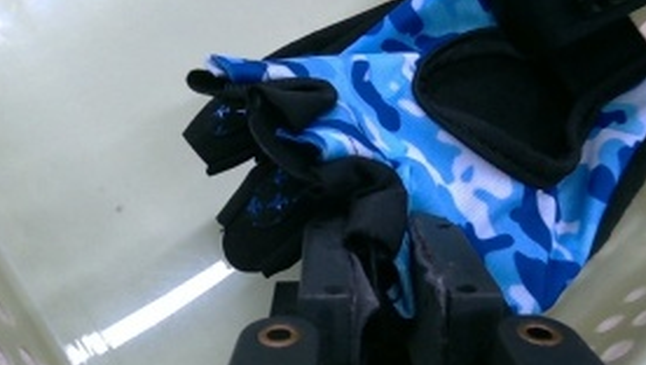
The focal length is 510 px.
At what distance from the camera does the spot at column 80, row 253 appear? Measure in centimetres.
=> 15.7 cm
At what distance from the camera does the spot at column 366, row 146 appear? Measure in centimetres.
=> 9.4 cm
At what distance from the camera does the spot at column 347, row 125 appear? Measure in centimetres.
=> 9.4 cm
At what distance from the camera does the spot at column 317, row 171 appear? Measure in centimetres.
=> 9.1 cm
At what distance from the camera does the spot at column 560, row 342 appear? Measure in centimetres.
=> 6.5 cm
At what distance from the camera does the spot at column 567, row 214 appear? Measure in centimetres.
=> 9.9 cm
